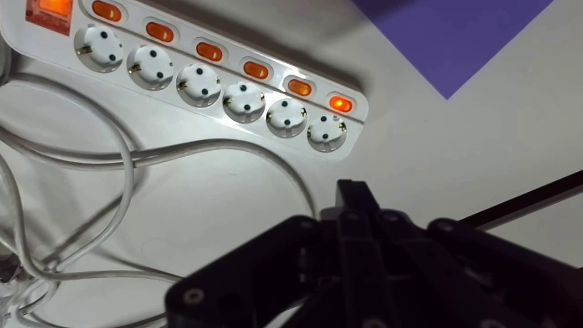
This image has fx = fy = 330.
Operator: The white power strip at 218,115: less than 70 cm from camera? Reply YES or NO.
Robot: YES
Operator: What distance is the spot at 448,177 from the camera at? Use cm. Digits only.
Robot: 40.1
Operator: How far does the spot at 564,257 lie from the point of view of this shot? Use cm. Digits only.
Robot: 47.6
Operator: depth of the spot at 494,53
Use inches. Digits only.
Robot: 13.2
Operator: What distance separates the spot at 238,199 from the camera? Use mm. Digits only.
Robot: 394
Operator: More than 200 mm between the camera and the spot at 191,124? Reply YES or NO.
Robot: YES
